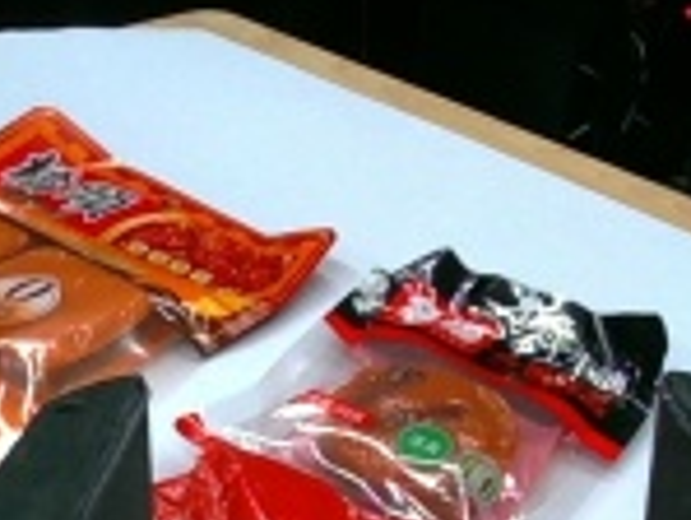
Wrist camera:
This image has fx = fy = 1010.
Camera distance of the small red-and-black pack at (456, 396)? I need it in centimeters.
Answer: approx. 32.3 centimeters
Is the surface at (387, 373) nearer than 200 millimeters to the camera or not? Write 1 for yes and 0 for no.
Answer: 0
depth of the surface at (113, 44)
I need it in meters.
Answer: approx. 0.653 meters
